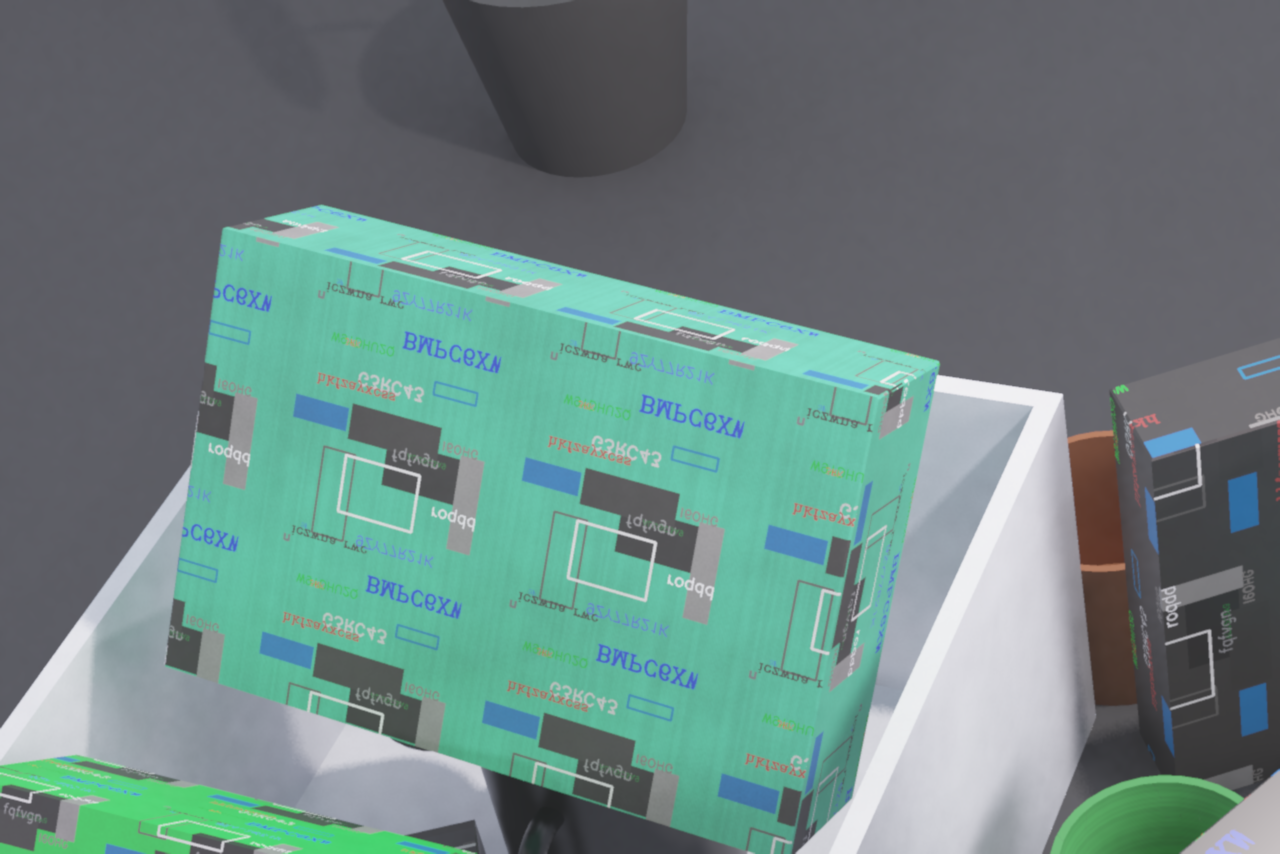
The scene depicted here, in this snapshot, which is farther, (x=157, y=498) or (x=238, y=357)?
(x=157, y=498)

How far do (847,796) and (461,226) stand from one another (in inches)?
21.27

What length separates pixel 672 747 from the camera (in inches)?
36.03

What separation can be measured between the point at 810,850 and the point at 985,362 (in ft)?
0.92

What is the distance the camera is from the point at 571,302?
36.32 inches

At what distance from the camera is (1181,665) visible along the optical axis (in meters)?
1.04

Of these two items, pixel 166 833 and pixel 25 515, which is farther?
pixel 25 515

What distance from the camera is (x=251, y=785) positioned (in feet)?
3.70

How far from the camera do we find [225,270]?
94.4cm

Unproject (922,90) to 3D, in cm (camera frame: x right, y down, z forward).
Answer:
(14.0, -16.7, 144.5)

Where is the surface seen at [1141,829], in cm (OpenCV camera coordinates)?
(17.2, 13.8, 99.9)

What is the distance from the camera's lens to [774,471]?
0.89m

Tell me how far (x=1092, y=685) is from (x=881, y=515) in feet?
0.79

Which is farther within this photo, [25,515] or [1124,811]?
[25,515]

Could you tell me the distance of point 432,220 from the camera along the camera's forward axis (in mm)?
1436

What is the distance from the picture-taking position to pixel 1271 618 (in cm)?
103.4

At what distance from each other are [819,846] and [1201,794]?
17.2 centimetres

